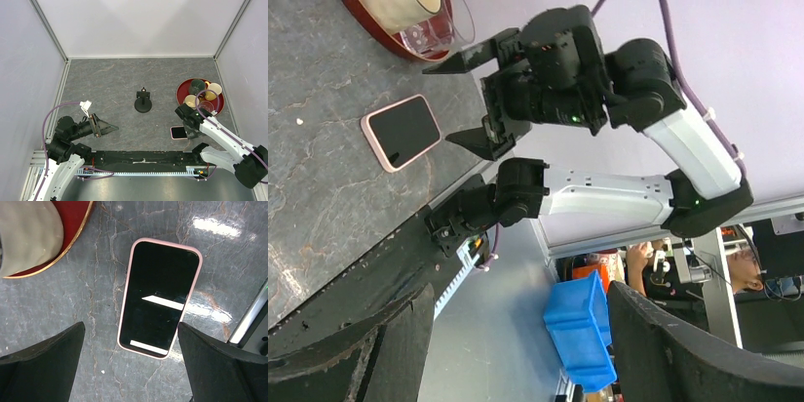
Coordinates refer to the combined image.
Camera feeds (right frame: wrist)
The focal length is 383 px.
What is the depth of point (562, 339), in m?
0.844
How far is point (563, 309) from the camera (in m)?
0.826
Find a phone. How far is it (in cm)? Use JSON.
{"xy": [402, 131], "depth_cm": 51.4}
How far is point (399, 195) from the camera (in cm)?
49.8
